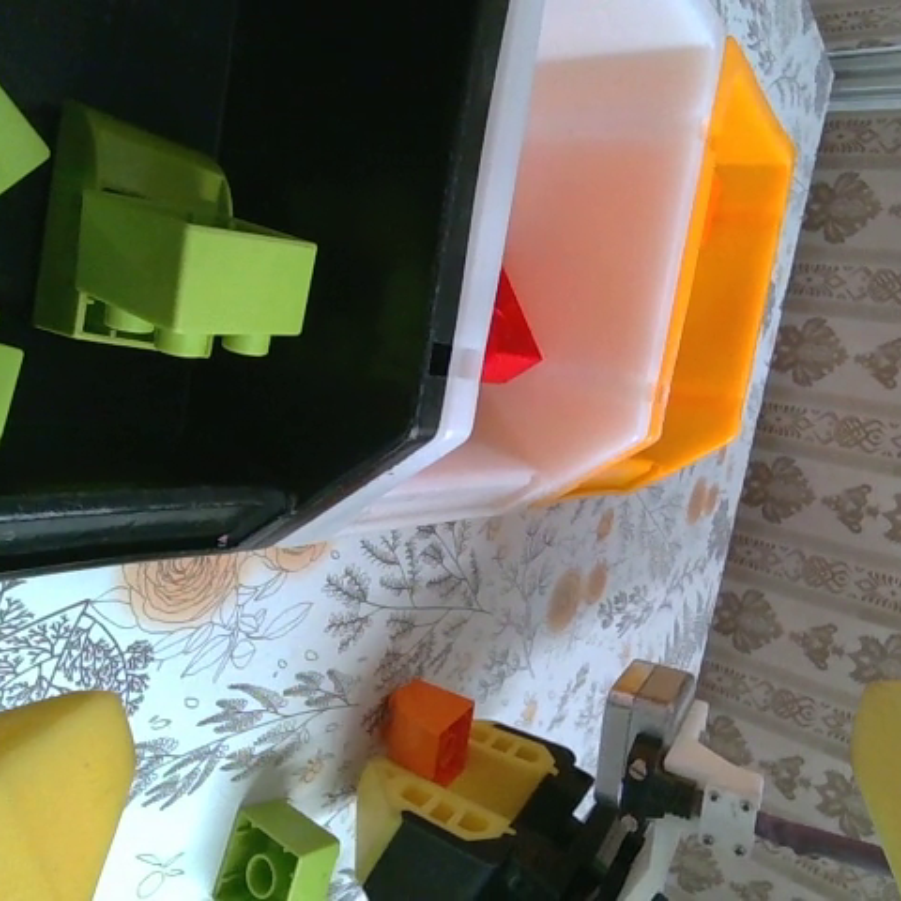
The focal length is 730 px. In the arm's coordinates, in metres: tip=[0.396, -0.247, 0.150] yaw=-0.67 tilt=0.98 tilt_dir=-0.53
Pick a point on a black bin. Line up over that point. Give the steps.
Black bin: at (98, 524)
Going straight down, the gripper lands at: (99, 544)
Error right in the image ≈ -0.002 m
Error up in the image ≈ 0.005 m
Image right, in the arm's axes = (cos(yaw), sin(yaw)) = (cos(-0.67), sin(-0.67)) = (0.784, -0.621)
Image up, in the arm's axes = (-sin(yaw), cos(yaw)) = (0.621, 0.784)
Move = error right × image right + error up × image up = -0.002 × (0.784, -0.621) + 0.005 × (0.621, 0.784) = (0.002, 0.005) m
Target = tip + move = (0.396, -0.247) + (0.002, 0.005) = (0.398, -0.242) m
Distance to move = √(0.002² + 0.005²) = 0.005 m
Lined up already (within 0.02 m)? 0.005 < 0.02, so yes
